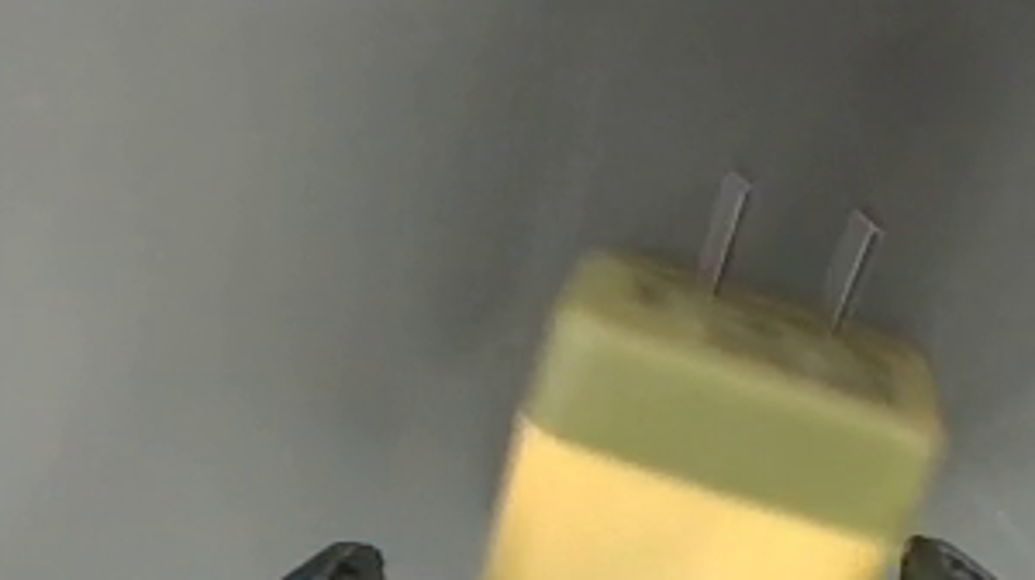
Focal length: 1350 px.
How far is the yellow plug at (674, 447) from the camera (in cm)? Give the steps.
Actual size ~ 4.1 cm
Edges: (530, 399), (910, 526)
Apparent size = sqrt((910 - 530)**2 + (526 - 399)**2) = 401 px
Distance from the camera = focal length * actual size / apparent size = 1350 * 4.1 / 401 = 13.8 cm
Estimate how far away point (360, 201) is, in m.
0.157
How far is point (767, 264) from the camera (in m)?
0.154
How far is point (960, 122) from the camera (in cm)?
14.6
